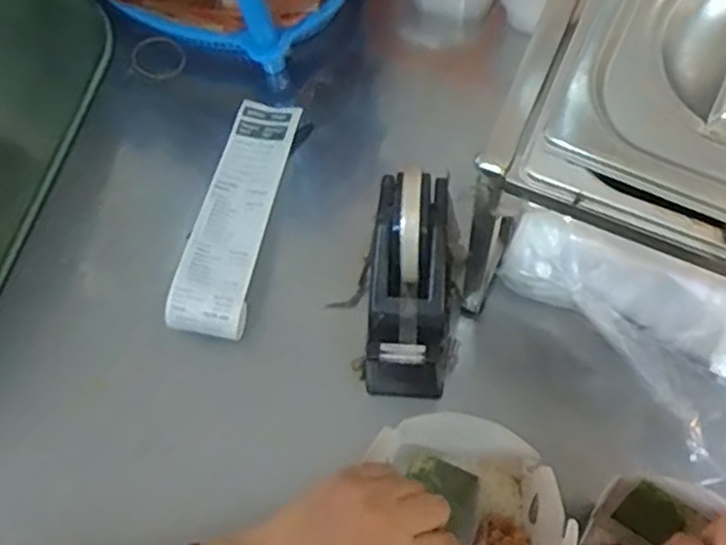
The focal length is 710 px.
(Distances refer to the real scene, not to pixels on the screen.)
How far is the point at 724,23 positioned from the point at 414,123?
55.2cm

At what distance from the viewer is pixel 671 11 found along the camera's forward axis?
13.96 inches

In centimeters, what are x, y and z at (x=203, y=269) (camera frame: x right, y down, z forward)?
(-12.3, -0.2, 56.3)

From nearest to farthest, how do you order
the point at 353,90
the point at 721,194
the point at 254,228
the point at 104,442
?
the point at 721,194 → the point at 254,228 → the point at 104,442 → the point at 353,90

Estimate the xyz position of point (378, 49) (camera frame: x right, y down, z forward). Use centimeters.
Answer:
(1.8, -24.9, 79.8)

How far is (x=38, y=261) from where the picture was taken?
0.629 meters

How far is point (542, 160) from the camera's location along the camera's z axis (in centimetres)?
35.4

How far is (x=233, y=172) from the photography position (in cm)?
62.1

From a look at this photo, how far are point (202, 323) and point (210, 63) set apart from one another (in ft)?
0.945

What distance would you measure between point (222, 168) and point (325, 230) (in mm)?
226

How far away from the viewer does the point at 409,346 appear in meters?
0.491

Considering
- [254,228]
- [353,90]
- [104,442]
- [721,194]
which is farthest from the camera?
[353,90]

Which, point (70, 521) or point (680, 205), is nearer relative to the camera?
point (680, 205)

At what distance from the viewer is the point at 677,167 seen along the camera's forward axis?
0.343 m

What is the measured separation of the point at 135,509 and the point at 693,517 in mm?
484

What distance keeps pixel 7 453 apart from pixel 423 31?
1.763 feet

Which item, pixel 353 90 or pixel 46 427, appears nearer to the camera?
pixel 46 427

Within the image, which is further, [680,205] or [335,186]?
[335,186]

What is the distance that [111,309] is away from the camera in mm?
619

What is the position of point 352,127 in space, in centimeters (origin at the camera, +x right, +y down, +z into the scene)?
(-1.2, -16.9, 83.5)

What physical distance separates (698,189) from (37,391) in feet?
1.748

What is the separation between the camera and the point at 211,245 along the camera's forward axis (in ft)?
1.889

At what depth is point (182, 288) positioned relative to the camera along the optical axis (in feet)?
1.817
